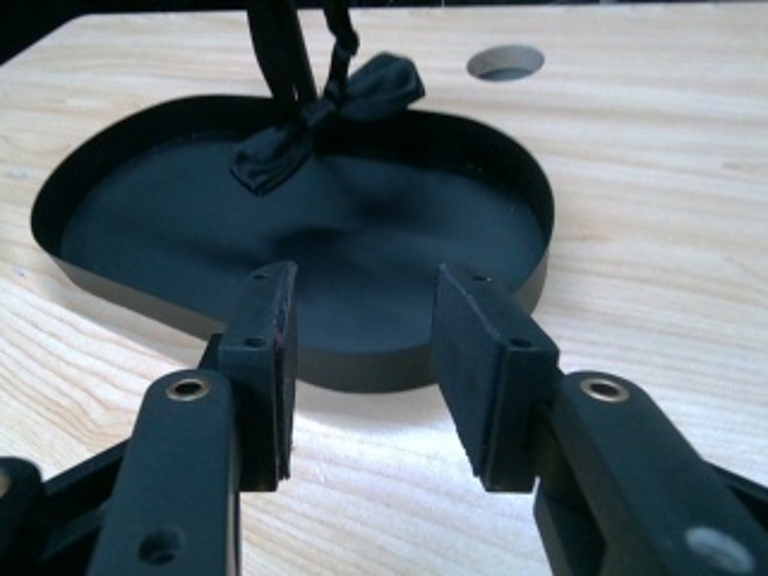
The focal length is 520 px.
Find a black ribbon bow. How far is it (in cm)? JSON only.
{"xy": [382, 90], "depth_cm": 23.5}
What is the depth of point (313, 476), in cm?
19.2
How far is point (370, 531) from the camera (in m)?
0.175
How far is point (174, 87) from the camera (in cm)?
44.1
